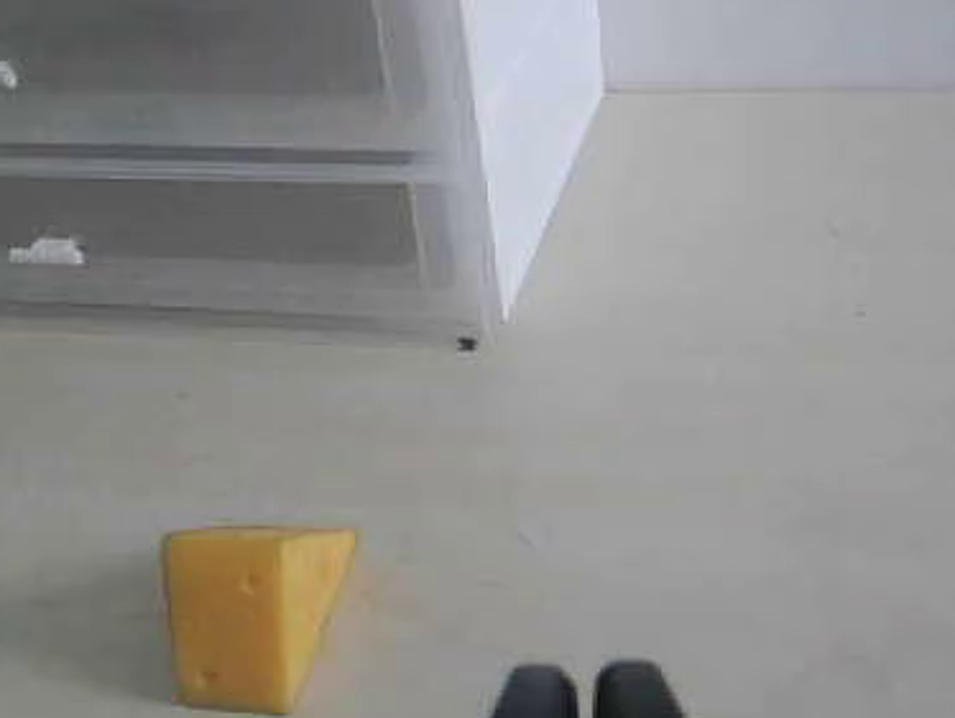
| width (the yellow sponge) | 4.4 cm |
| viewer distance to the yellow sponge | 33.8 cm |
